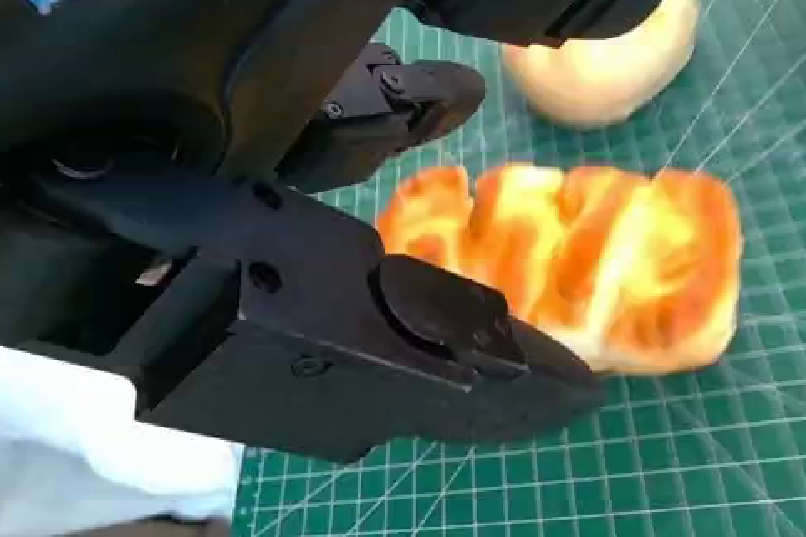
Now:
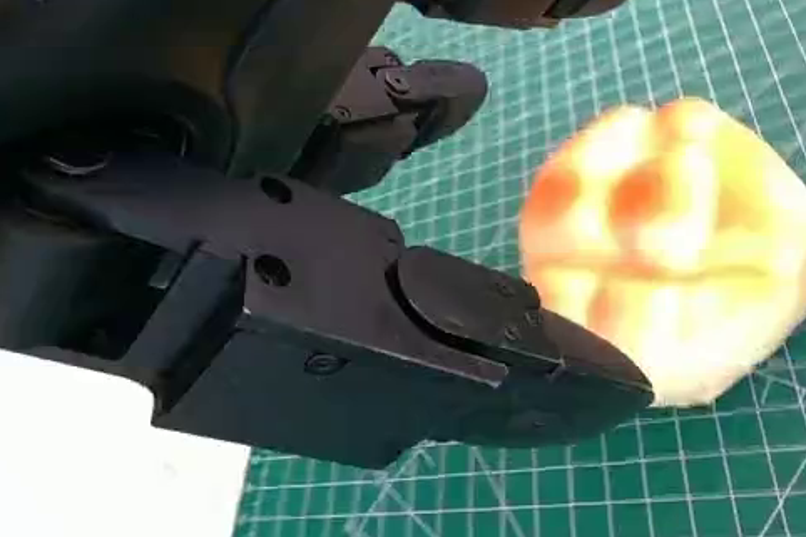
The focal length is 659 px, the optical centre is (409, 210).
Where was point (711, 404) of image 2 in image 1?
[625, 123]
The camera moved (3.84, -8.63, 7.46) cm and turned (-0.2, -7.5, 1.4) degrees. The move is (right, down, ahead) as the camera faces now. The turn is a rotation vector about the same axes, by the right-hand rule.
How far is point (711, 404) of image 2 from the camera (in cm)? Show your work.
Match in image 1: (625, 123)
Lens distortion: small
Without the rotation = (625, 123) rotated by (0.2, 7.5, -1.4) degrees = (723, 109)
Parallax in y = 109 − 404 = -295 px
Pixels from centre = 109 − 210 = -101 px
Depth = (focal length × move down − pixels from centre × move ahead) / parallax = (659 × (-8.63) − (-101) × 7.46) / (-295) = (-5687.17 − (-753.46)) / (-295) = -4933.71 / (-295) = 16.7 cm
